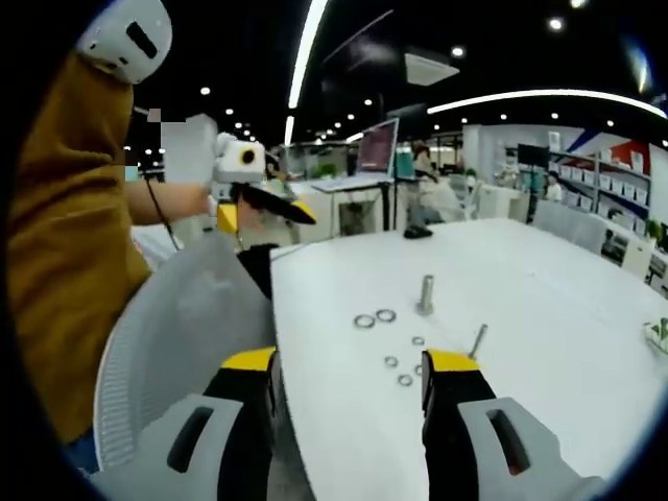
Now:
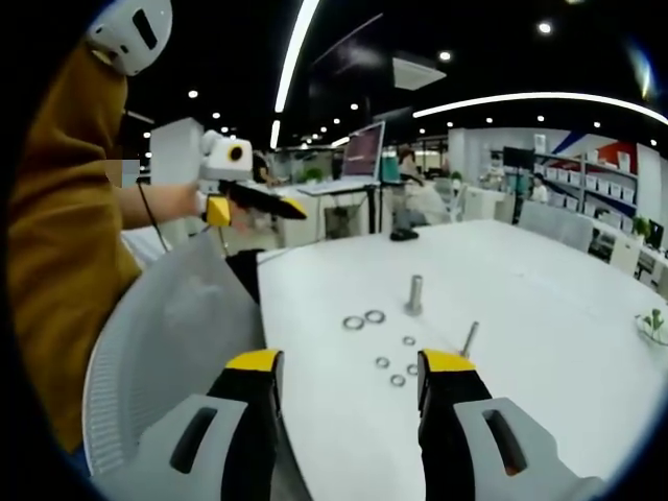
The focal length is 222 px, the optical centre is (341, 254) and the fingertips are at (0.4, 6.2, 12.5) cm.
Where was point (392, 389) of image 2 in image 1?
[399, 389]
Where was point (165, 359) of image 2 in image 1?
[178, 353]
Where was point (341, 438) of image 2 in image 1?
[348, 436]
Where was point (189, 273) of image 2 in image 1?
[202, 269]
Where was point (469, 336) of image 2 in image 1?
[477, 338]
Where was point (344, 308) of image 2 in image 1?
[356, 306]
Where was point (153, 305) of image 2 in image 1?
[164, 306]
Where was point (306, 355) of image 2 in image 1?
[316, 352]
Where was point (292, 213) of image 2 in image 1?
[302, 217]
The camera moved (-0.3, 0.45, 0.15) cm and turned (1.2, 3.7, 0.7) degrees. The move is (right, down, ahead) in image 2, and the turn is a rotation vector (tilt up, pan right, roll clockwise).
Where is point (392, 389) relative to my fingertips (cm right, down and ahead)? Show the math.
Match in image 1: (399, 389)
Lens distortion: too large to triangulate
Depth by eye ≈ 21.6 cm
Right of the camera ≈ 5.8 cm
Down from the camera ≈ 15.5 cm
Offset = (right, down, depth) − fingertips = (5.8, 15.5, 21.6) − (0.4, 6.2, 12.5) = (5.4, 9.3, 9.1) cm
Is that point where the fingertips would close? no
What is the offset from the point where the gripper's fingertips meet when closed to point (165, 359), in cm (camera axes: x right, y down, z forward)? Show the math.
Match in image 1: (178, 353)
Lens distortion: too large to triangulate
Depth by eye ≈ 14.3 cm
Right of the camera ≈ -16.8 cm
Down from the camera ≈ 10.0 cm
Offset = (right, down, depth) − fingertips = (-16.8, 10.0, 14.3) − (0.4, 6.2, 12.5) = (-17.2, 3.8, 1.8) cm
Is that point where the fingertips would close? no
